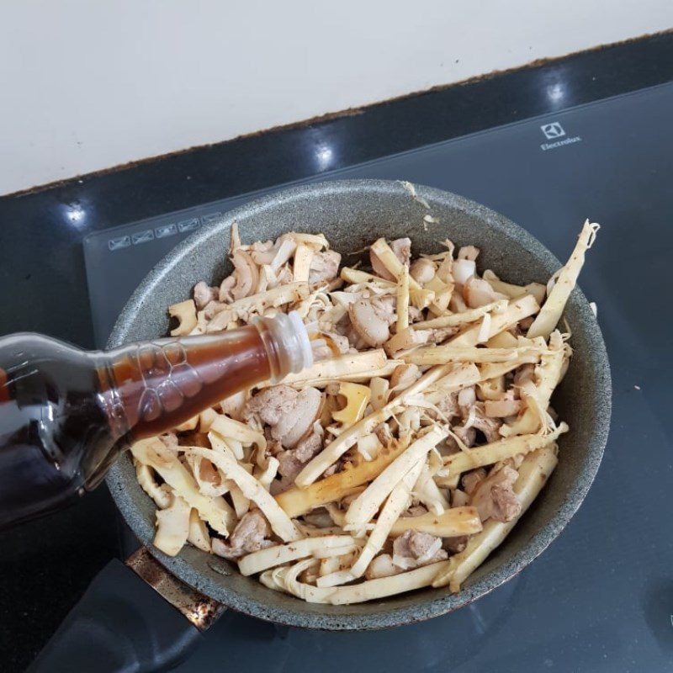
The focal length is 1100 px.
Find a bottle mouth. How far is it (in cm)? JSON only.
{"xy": [288, 343], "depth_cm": 51.9}
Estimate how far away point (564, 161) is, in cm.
79.8
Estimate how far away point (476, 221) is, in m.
0.637
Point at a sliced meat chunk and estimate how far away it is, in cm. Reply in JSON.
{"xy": [286, 411], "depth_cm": 58.3}
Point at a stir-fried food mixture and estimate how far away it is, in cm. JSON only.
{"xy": [370, 420], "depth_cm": 57.6}
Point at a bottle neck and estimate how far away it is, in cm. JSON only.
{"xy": [196, 373], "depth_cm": 52.2}
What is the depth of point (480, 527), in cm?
55.9
